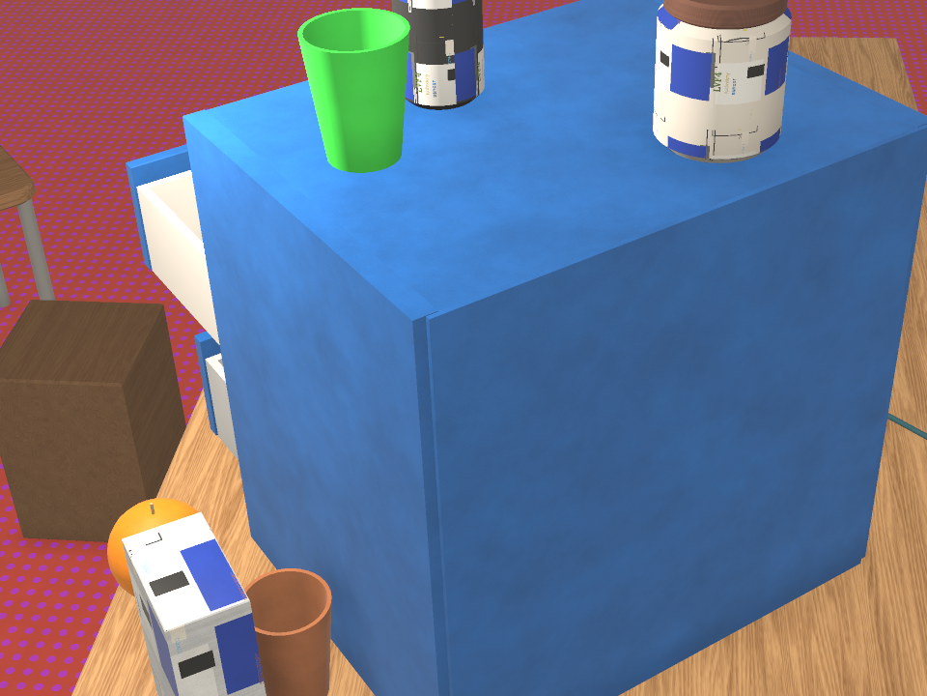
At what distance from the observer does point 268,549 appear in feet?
3.929

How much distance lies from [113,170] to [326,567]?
281.6 centimetres

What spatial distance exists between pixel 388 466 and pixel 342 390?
6.0 cm

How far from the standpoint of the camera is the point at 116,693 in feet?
3.596

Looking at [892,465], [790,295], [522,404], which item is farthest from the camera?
[892,465]

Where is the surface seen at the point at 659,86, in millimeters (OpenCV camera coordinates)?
(122, -163, 922)

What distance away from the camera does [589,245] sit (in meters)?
0.851

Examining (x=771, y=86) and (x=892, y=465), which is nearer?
(x=771, y=86)

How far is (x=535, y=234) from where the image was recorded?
2.832ft

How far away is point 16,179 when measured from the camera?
8.924 feet

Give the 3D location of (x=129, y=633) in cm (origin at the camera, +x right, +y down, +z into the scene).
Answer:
(-25.9, 22.2, 114.6)

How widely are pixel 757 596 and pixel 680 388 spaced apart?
0.827 feet

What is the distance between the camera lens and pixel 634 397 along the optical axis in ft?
3.026

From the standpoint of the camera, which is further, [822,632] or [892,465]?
[892,465]

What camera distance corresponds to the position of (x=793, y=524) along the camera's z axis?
1095mm

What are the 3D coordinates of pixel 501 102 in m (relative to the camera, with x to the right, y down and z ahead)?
(0.026, -0.167, 1.007)

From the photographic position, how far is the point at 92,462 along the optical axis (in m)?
2.472

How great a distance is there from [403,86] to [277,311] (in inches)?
6.88

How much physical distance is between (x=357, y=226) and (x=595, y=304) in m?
0.149

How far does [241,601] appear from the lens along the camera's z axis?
0.948m

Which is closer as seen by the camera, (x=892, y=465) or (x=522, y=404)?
(x=522, y=404)

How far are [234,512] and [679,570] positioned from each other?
0.410 meters

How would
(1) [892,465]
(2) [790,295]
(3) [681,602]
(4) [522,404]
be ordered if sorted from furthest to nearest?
(1) [892,465], (3) [681,602], (2) [790,295], (4) [522,404]
